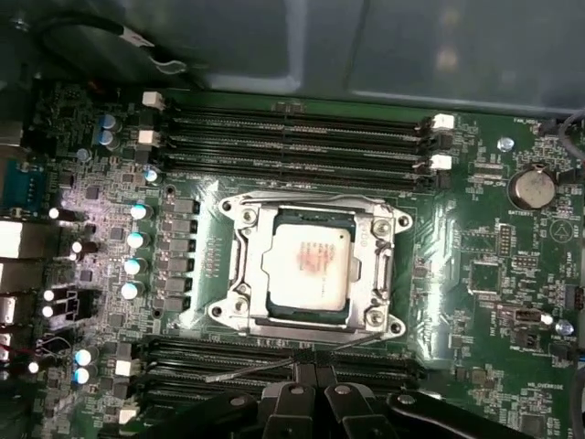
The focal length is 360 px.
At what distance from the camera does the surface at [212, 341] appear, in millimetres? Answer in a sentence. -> Relative to the camera, the surface at [212, 341] sits at a depth of 189 mm.
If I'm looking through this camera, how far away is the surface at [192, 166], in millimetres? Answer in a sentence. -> Looking through the camera, the surface at [192, 166] is about 195 mm away.
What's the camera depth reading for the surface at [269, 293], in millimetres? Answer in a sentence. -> In this image, the depth of the surface at [269, 293] is roughly 185 mm.
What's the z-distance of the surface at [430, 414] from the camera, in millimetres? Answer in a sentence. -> The distance between the lens and the surface at [430, 414] is 99 mm.
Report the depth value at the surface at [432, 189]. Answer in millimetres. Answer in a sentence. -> In this image, the depth of the surface at [432, 189] is roughly 192 mm.
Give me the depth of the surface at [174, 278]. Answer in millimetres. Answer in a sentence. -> The surface at [174, 278] is at a depth of 186 mm.
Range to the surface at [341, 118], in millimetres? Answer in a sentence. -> By my estimate, the surface at [341, 118] is 193 mm from the camera.
